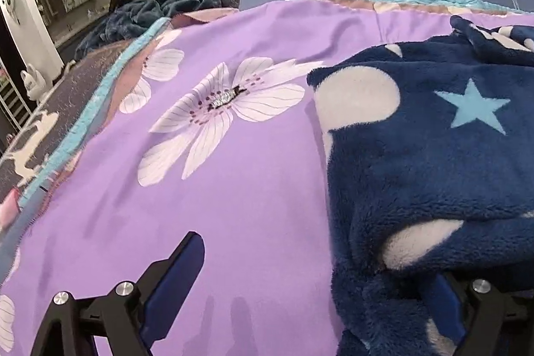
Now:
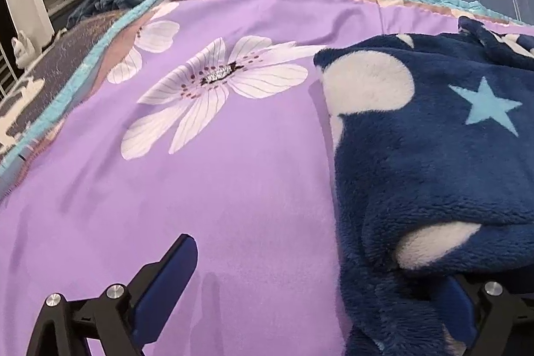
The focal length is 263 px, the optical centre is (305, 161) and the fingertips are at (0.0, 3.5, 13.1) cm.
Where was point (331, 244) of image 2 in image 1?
[326, 254]
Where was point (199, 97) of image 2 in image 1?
[207, 123]
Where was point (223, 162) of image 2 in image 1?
[229, 185]
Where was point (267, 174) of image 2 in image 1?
[269, 193]
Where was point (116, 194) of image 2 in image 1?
[135, 219]
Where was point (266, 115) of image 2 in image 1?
[267, 137]
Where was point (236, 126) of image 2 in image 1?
[240, 150]
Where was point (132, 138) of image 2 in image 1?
[147, 166]
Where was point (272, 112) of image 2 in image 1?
[272, 133]
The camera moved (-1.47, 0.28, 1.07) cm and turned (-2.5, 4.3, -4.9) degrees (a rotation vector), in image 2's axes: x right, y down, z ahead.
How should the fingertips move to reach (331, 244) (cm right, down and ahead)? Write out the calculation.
Match in image 1: (326, 254)
Lens distortion: small
Corrected for the turn = (326, 254) rotated by (2.5, -4.3, 4.9) degrees = (299, 242)
Shift in x = 299 - 331 = -32 px
Pixels from centre = 299 - 305 = -6 px
Depth = (focal length * move right - pixels from centre * move ahead) / shift = (263 * (-1.47) - (-6) * 1.07) / (-32) = (-386.61 - (-6.42)) / (-32) = -380.19 / (-32) = 11.9 cm
Right of the camera = (x - centre x) * depth / focal length = (331 - 305) * 11.9 / 263 = 1.2 cm
Down from the camera = (y - centre y) * depth / focal length = (244 - 161) * 11.9 / 263 = 3.8 cm
Offset = (right, down, depth) - fingertips = (1.2, 3.8, 11.9) - (0.0, 3.5, 13.1) = (1.2, 0.3, -1.2) cm
Between the fingers? yes
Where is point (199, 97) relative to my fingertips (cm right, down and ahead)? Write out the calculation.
Match in image 1: (207, 123)
Lens distortion: too large to triangulate
Depth by eye ≈ 24.7 cm
Right of the camera ≈ -10.8 cm
Down from the camera ≈ -6.5 cm
Offset = (right, down, depth) - fingertips = (-10.8, -6.5, 24.7) - (0.0, 3.5, 13.1) = (-10.8, -10.0, 11.6) cm
Between the fingers? no
